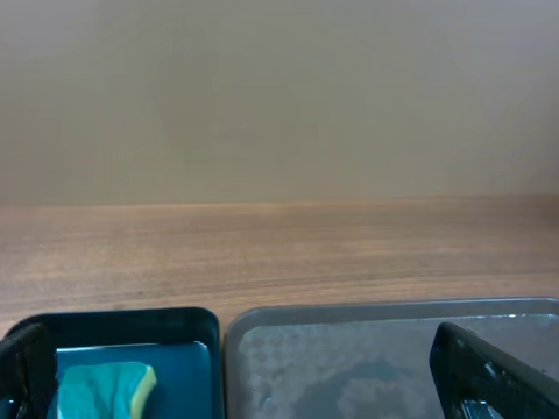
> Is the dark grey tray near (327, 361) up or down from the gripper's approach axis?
down
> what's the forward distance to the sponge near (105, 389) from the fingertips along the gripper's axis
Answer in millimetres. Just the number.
127
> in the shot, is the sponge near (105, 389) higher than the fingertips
no
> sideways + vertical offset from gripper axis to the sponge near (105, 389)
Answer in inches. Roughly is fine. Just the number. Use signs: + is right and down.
(-4, 7)
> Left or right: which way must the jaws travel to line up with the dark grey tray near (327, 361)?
right
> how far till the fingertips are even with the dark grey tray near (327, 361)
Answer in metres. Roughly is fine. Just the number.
0.18
